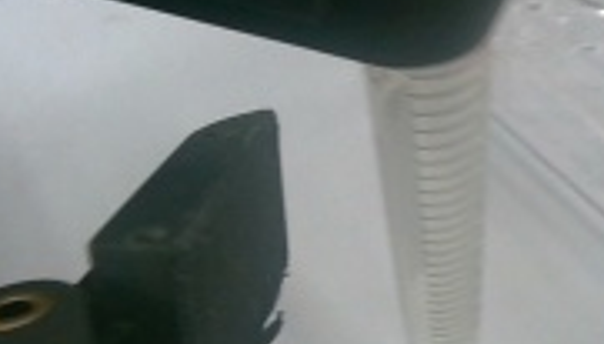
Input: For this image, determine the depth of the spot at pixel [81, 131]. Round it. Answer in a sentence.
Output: The z-distance from the camera to the spot at pixel [81, 131] is 26 cm.
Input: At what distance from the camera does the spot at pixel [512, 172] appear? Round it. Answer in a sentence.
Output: From the viewpoint of this photo, the spot at pixel [512, 172] is 22 cm away.
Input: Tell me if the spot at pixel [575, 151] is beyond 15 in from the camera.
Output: No.
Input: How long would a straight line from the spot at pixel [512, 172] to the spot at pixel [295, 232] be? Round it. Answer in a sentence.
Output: The estimated distance from the spot at pixel [295, 232] to the spot at pixel [512, 172] is 7 cm.
